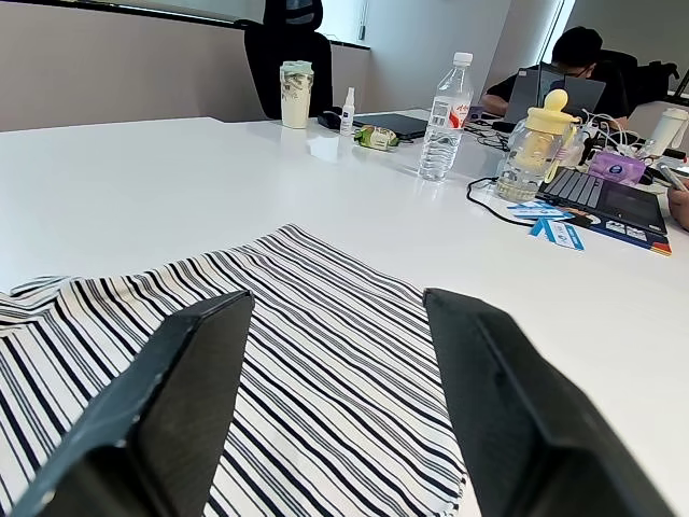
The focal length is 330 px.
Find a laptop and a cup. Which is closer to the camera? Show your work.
Laptop: pixel (603, 199), depth ≈ 74.2 cm
Cup: pixel (294, 96), depth ≈ 88.6 cm
Comparison: 74.2 < 88.6
Closer to the camera: laptop
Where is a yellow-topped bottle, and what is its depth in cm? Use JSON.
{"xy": [532, 150], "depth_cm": 61.7}
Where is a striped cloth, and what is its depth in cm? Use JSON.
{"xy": [322, 409], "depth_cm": 22.2}
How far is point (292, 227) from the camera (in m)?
0.427
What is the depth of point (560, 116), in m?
0.575
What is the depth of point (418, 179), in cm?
69.4
